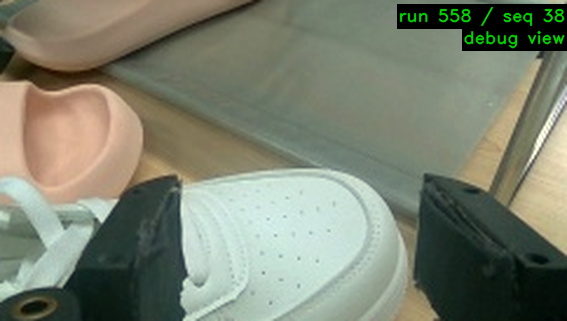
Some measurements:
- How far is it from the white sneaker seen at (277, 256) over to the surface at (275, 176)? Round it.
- About 5 centimeters
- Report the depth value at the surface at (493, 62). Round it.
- About 38 centimeters
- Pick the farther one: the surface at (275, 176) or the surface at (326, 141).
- The surface at (326, 141)
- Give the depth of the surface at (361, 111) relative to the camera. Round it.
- About 34 centimeters
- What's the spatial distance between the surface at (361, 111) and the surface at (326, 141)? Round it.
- About 4 centimeters
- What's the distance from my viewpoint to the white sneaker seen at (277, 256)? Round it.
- About 19 centimeters
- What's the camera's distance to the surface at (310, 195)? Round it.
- About 21 centimeters
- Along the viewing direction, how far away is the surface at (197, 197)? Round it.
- About 20 centimeters
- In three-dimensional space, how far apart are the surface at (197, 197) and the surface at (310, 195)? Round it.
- About 5 centimeters
